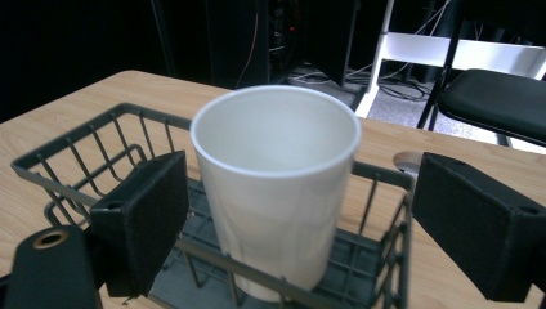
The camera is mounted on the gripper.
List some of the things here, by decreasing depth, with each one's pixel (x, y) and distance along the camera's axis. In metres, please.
1. black computer cabinet: [251, 41], 1.445 m
2. white metal frame: [508, 58], 1.408 m
3. black chair: [506, 104], 0.776 m
4. white plastic cup: [274, 162], 0.169 m

